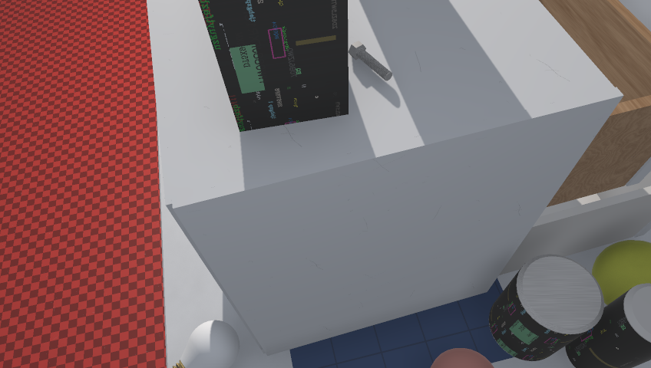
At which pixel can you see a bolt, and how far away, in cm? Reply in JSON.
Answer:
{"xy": [368, 60], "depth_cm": 27.7}

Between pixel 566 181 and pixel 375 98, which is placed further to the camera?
pixel 566 181

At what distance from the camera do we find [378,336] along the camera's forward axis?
503 millimetres

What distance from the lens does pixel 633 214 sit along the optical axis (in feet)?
1.567

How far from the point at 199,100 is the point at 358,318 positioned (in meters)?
0.296

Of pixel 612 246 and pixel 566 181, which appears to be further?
pixel 612 246

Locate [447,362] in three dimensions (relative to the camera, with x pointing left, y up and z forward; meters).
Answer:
(-0.113, -0.166, 0.431)

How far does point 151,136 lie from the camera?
1.829 metres

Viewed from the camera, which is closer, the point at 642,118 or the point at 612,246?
the point at 642,118

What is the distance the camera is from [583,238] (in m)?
0.498

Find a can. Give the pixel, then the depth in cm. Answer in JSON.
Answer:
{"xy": [546, 307], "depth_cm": 40.2}

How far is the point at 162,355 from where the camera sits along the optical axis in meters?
1.362

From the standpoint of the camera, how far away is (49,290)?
149.2cm

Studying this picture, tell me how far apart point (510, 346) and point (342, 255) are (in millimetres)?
246

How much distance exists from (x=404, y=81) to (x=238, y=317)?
0.356 metres

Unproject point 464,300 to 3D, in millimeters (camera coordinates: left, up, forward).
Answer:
(-157, -132, 520)

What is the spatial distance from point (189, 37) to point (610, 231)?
0.471 metres

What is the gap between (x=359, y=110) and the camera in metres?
0.265

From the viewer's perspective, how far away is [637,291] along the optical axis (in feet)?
1.254
